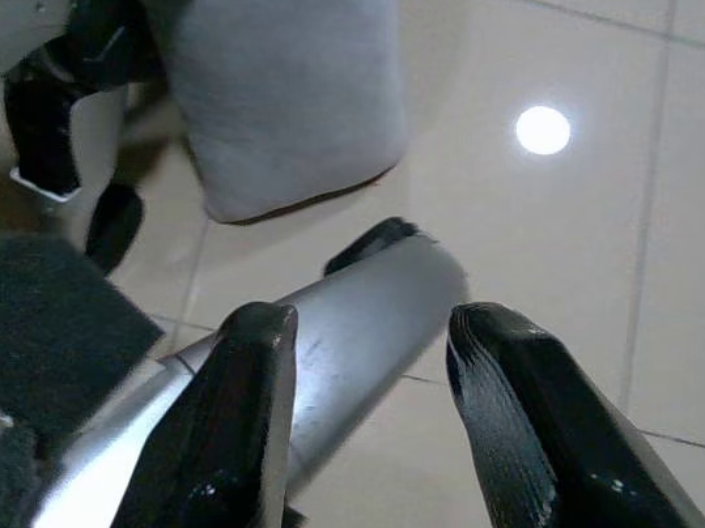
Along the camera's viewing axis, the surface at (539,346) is 0.076 m out.
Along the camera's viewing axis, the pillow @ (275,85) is 0.473 m out.
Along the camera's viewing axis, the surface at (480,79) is 0.730 m out.
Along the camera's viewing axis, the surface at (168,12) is 0.402 m out.
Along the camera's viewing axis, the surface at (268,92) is 0.478 m out.
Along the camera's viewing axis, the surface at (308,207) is 0.673 m out.
